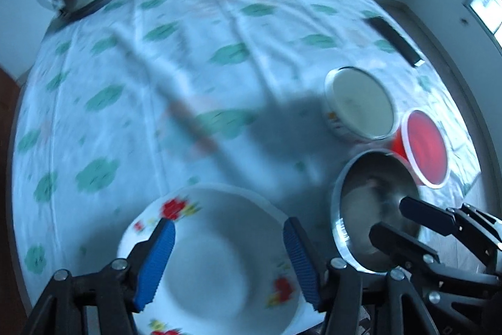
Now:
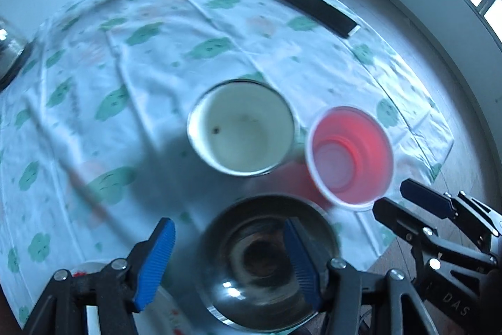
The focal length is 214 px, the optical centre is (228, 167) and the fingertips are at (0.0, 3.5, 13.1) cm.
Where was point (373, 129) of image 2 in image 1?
[437, 136]
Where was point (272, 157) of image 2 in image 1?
[372, 134]
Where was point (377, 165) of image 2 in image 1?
[437, 163]
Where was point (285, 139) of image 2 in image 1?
[385, 123]
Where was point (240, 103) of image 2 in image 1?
[351, 88]
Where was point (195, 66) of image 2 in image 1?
[310, 50]
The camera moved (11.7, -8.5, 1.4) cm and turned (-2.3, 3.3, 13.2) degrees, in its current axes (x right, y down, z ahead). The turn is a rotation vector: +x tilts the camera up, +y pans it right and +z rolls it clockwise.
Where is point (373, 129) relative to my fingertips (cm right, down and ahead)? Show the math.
In image 1: (437, 136)
Lens distortion: too large to triangulate
Depth by eye ≈ 20.6 cm
Right of the camera ≈ 16.9 cm
Down from the camera ≈ -4.4 cm
From the fingertips = (right, down, depth) - fingertips = (16.9, -4.4, 20.6) - (0.0, 3.5, 13.1) = (16.9, -7.9, 7.5) cm
Between the fingers? no
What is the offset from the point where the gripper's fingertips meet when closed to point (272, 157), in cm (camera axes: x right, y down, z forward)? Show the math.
In image 1: (372, 134)
Lens distortion: too large to triangulate
Depth by eye ≈ 23.2 cm
Right of the camera = (x - centre x) * depth / focal length = (272 - 228) * 23.2 / 214 = 4.8 cm
Down from the camera = (y - centre y) * depth / focal length = (157 - 167) * 23.2 / 214 = -1.1 cm
From the fingertips = (right, down, depth) - fingertips = (4.8, -1.1, 23.2) - (0.0, 3.5, 13.1) = (4.8, -4.6, 10.1) cm
Between the fingers? no
